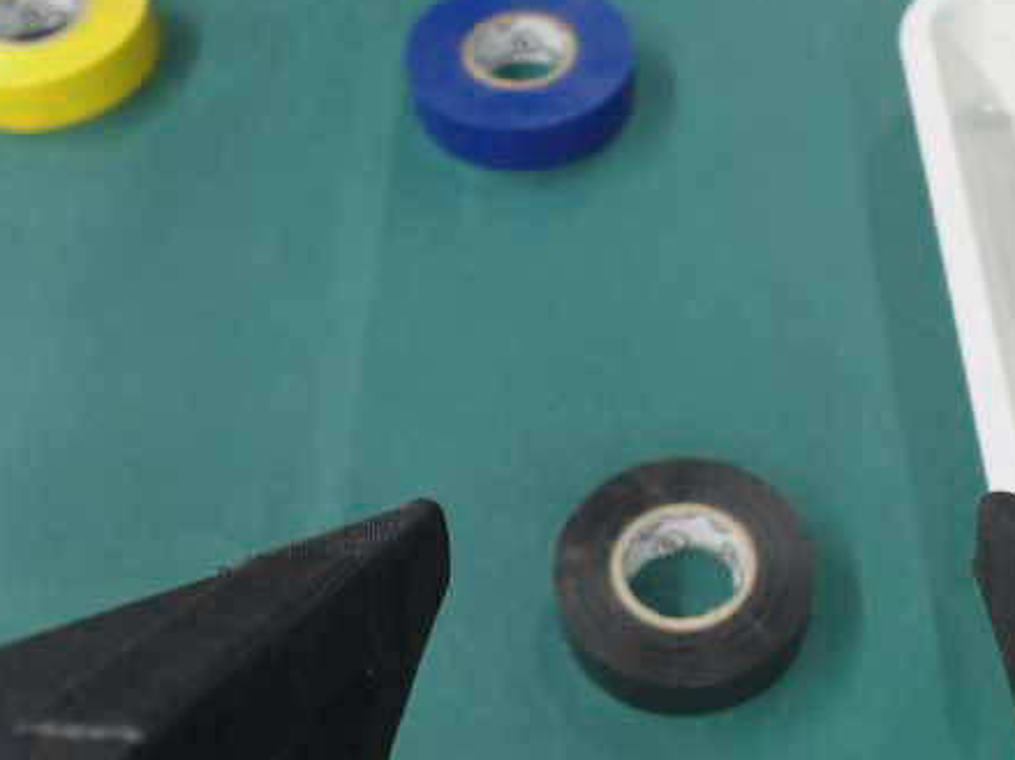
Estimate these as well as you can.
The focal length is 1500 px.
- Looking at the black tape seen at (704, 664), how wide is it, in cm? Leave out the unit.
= 6.5
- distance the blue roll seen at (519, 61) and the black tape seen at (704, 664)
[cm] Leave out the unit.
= 24.5
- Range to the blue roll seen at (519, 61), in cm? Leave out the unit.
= 51.1
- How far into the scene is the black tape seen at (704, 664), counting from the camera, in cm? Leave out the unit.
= 37.0
